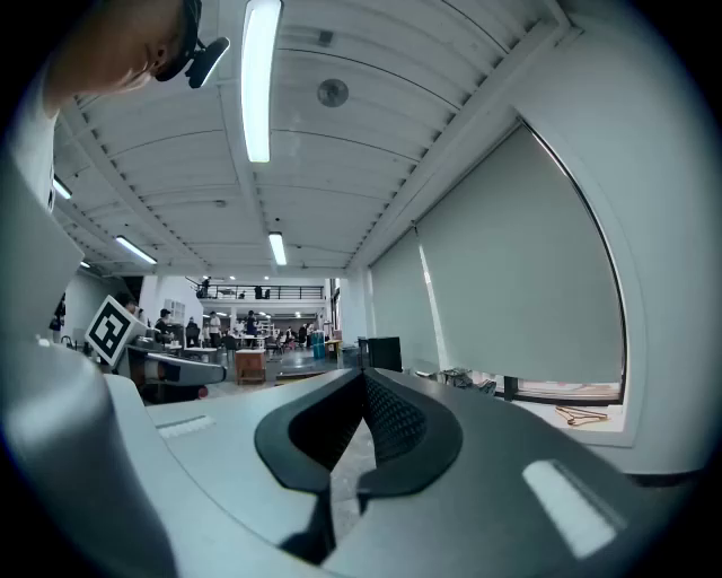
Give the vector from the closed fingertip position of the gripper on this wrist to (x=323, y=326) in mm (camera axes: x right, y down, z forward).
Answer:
(-1390, 1379, 5512)

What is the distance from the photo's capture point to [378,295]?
354.2 centimetres

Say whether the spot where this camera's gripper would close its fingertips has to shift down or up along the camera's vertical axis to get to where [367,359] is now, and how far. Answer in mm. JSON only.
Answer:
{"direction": "down", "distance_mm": 863}

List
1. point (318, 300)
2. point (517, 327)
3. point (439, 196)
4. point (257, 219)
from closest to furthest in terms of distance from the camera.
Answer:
1. point (517, 327)
2. point (439, 196)
3. point (257, 219)
4. point (318, 300)

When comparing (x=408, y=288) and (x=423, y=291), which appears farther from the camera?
(x=408, y=288)

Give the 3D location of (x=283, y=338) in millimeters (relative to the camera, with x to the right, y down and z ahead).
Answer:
(-2699, 1786, 5251)

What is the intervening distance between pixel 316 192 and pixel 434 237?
1653 millimetres

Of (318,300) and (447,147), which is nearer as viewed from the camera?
(447,147)

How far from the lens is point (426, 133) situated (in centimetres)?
134.3

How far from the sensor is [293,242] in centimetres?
320.3

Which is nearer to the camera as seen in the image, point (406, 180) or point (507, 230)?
point (507, 230)

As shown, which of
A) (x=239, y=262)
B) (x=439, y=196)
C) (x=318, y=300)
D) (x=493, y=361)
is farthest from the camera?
(x=318, y=300)

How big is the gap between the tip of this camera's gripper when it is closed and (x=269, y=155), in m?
1.69

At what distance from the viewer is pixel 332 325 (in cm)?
536.6

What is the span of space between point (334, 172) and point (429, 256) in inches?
62.07

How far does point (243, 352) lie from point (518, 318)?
468.7 cm

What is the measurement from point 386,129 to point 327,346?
5865 millimetres

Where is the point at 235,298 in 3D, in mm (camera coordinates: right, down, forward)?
(-4160, 440, 4703)

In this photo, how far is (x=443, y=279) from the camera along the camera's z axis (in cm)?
187.9

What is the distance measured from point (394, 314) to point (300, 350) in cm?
433.9

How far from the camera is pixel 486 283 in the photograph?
4.445 feet

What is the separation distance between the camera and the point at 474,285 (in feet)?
4.86

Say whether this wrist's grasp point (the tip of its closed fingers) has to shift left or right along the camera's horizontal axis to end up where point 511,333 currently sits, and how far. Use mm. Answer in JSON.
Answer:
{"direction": "right", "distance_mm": 1213}

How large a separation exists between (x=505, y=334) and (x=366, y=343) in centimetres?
150.6

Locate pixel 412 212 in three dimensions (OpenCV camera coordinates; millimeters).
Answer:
(671, -1005, 2209)

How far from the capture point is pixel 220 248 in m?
2.94

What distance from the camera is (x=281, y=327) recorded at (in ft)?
17.22
